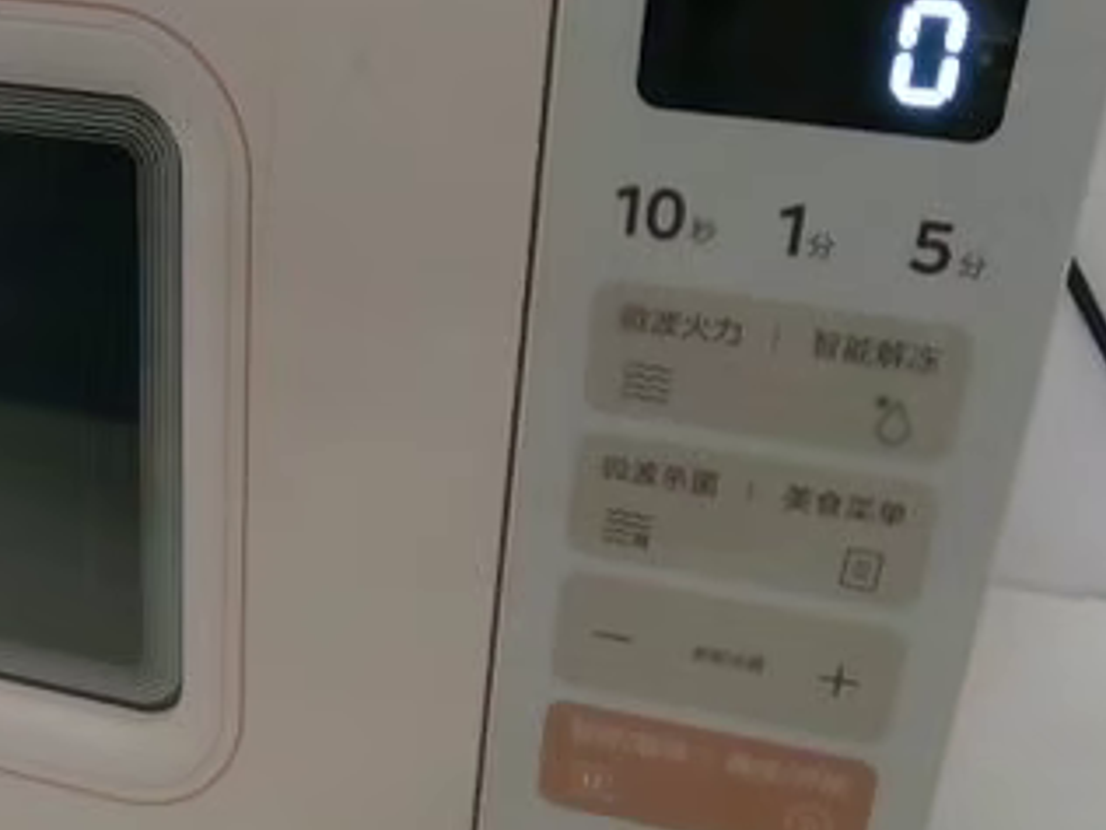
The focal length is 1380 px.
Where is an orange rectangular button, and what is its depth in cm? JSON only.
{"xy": [708, 789], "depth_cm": 24.9}
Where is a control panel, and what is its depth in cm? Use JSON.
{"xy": [782, 390], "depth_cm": 21.9}
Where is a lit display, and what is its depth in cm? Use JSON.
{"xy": [834, 43], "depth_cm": 19.9}
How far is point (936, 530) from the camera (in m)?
0.22
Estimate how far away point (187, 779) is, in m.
0.28
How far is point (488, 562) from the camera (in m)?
0.24
